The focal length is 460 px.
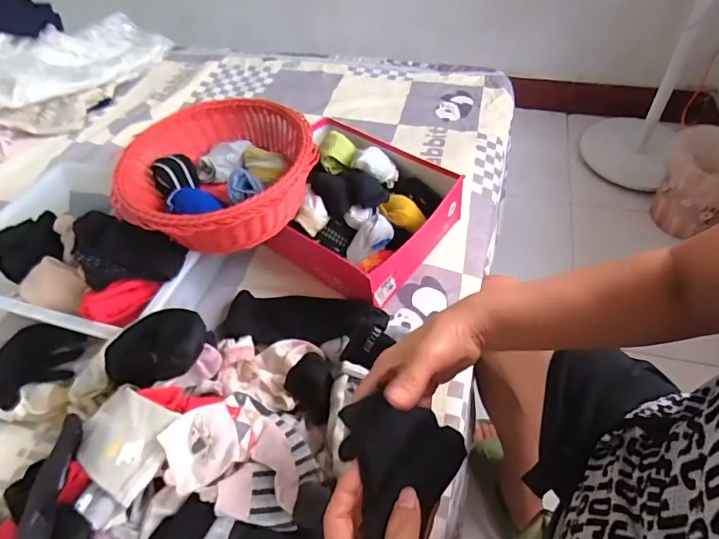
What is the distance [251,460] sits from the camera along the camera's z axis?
51.9 cm

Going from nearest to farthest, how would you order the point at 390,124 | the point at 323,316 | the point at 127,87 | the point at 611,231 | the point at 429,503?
the point at 429,503 → the point at 323,316 → the point at 390,124 → the point at 127,87 → the point at 611,231

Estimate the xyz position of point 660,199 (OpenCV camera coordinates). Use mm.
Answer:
(850, -198, 1236)

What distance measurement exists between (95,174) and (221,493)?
0.61m

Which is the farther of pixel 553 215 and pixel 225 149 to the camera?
pixel 553 215

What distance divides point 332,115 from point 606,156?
0.99 meters

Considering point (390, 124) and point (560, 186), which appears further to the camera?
point (560, 186)

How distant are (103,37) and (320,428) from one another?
1.23 m

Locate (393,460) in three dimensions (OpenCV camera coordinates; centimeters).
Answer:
(2.7, 14.4, 36.6)

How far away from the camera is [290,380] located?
60.7cm

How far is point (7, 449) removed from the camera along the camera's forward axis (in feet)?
2.15

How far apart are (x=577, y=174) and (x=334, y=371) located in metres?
1.19

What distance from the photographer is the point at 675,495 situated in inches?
11.63

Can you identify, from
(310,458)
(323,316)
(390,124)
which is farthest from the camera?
(390,124)

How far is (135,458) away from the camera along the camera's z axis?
1.692 feet

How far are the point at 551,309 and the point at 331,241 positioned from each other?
428mm

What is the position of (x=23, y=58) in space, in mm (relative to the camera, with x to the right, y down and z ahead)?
(-772, -491, 1084)

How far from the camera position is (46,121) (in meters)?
1.06

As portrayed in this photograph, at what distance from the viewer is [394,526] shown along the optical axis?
1.097 feet

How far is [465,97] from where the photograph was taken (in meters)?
1.04

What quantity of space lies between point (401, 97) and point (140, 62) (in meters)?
0.67

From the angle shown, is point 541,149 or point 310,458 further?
point 541,149

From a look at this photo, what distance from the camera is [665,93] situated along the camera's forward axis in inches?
55.31
